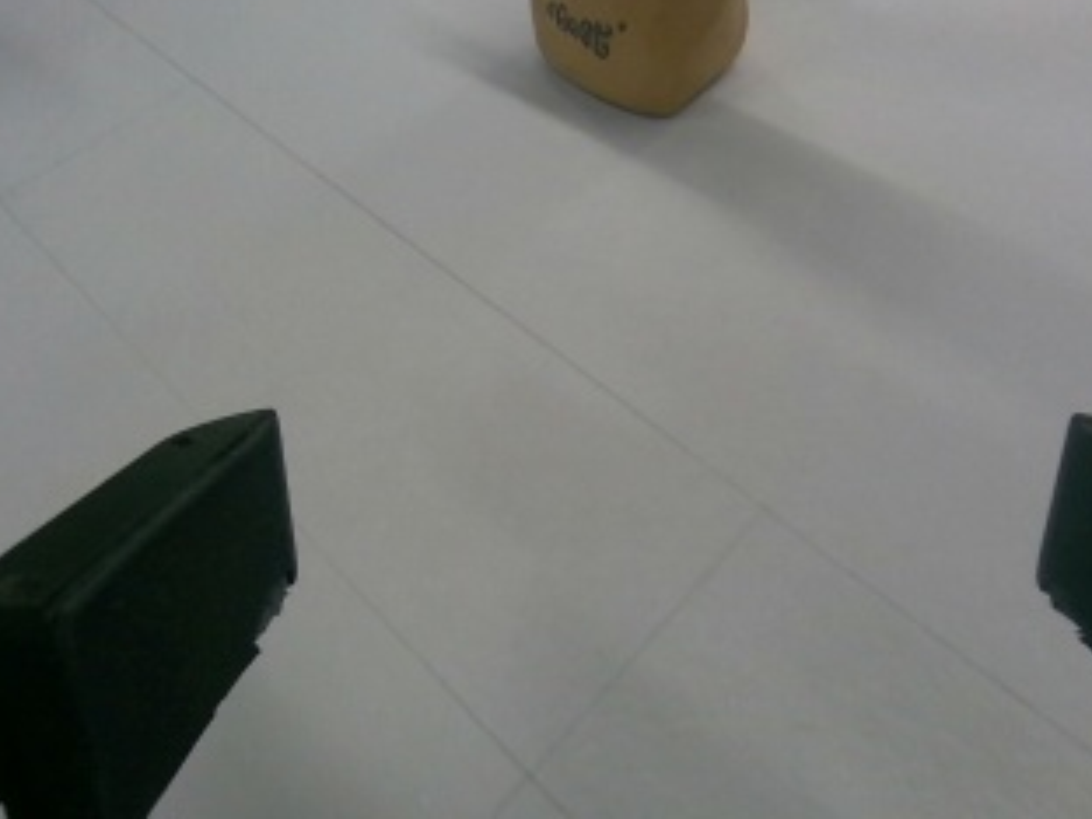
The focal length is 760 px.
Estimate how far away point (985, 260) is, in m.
0.252
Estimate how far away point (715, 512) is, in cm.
21.3
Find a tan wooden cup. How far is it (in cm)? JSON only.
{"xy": [638, 36], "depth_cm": 26.5}
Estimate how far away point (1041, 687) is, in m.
0.185
